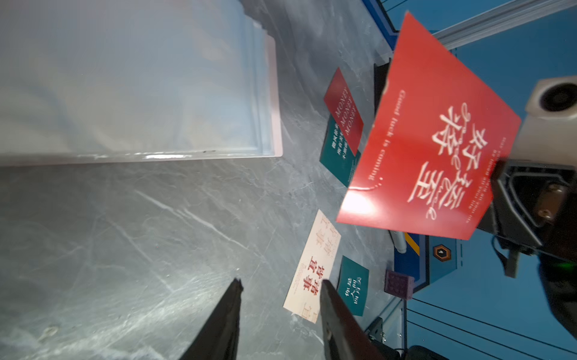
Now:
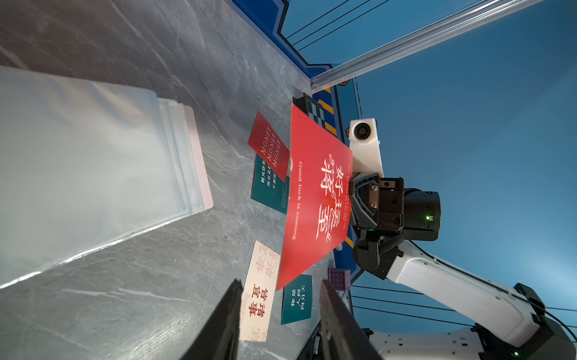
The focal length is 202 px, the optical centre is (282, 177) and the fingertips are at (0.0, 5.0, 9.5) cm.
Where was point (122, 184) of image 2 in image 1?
[200, 95]
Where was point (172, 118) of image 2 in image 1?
[255, 42]
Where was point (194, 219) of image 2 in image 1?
[262, 162]
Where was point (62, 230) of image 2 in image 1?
[140, 121]
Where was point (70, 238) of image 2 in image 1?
[146, 132]
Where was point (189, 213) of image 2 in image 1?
[259, 154]
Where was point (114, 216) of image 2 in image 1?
[189, 126]
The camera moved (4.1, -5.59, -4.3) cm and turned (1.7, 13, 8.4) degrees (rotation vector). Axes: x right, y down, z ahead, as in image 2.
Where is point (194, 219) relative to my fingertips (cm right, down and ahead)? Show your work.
Same point in image 1: (262, 162)
Lens distortion: small, but non-square pixels can throw off triangulation
Depth by eye ≈ 27.8 cm
Right of the camera ≈ -12.1 cm
Down from the camera ≈ 5.4 cm
From the fingertips = (right, down, depth) - fingertips = (-12.1, 5.4, 27.8) - (0.0, 5.0, 9.5) = (-12.1, 0.4, 18.3) cm
Between the fingers? no
